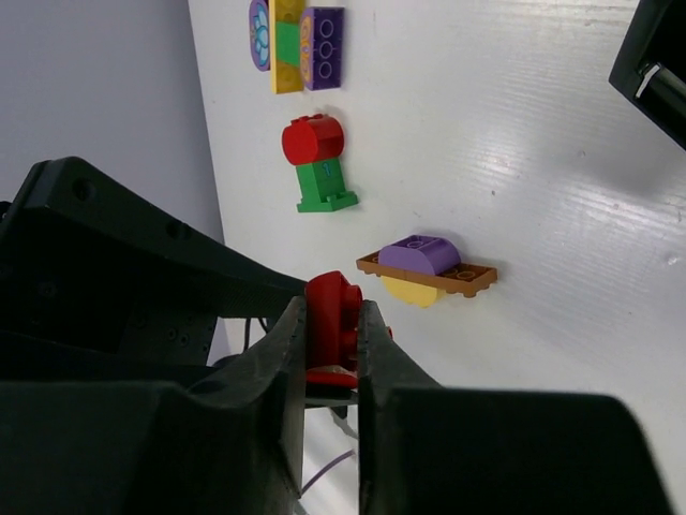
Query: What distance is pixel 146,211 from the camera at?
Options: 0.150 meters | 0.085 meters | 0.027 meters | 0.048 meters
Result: 0.150 meters
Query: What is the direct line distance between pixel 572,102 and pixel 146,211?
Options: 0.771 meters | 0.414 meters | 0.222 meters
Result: 0.222 meters
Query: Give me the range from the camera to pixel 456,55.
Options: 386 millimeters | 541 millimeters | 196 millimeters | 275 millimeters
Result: 275 millimeters
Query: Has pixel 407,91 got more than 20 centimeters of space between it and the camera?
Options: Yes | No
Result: Yes
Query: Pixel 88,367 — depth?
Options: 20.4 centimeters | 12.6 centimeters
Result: 12.6 centimeters
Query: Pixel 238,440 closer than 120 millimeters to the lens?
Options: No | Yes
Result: Yes
